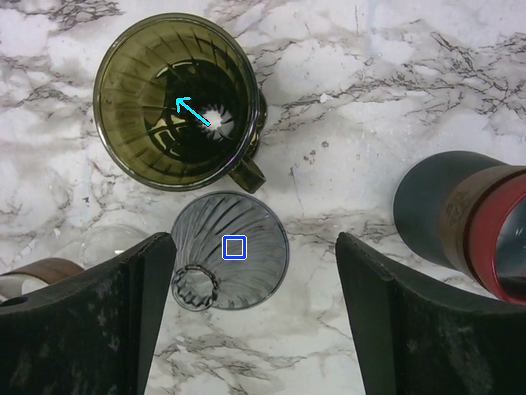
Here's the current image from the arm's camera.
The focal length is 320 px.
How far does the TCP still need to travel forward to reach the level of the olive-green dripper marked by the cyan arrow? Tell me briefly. 5.5 in more.
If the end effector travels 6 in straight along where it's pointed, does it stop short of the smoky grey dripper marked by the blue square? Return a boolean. False
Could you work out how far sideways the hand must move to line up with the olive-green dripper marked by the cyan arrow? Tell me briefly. 2.4 in left.
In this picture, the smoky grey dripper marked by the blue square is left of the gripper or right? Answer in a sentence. It's left for the smoky grey dripper marked by the blue square.
